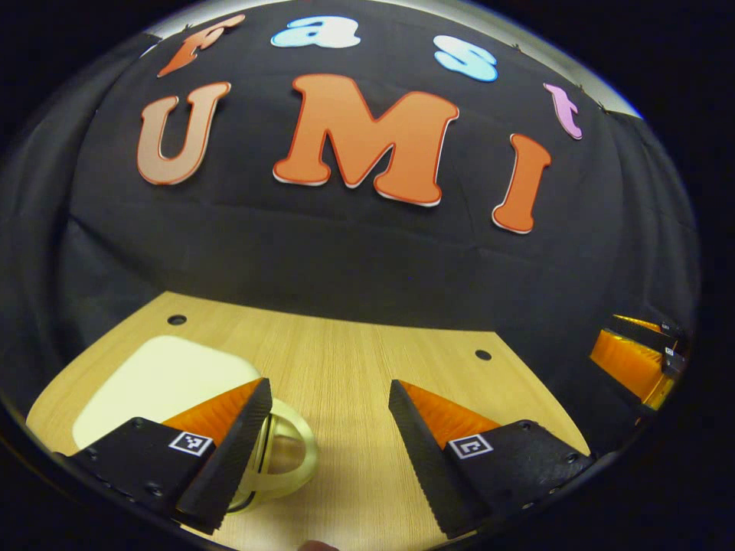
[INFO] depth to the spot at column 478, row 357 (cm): 63
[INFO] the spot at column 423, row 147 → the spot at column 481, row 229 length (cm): 29
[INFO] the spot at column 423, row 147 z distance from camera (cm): 48
